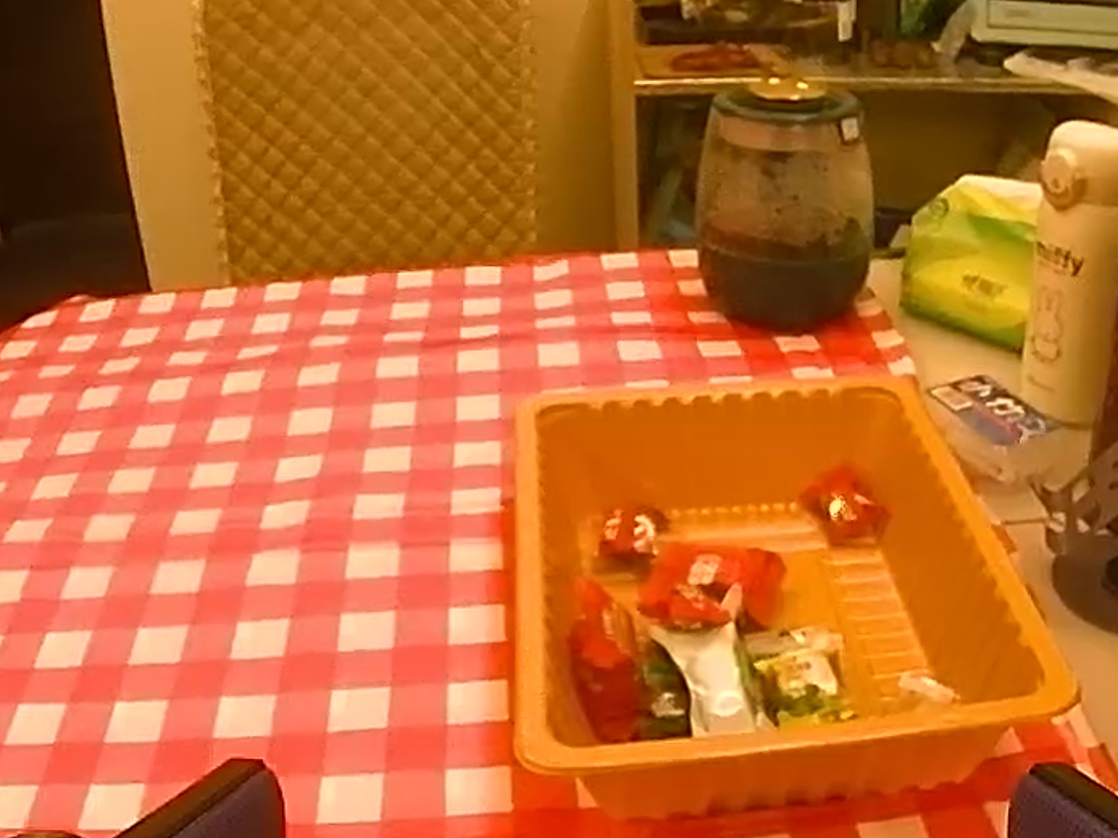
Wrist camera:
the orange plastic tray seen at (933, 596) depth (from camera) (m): 0.556
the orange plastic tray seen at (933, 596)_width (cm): 21.4
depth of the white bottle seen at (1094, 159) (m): 0.647
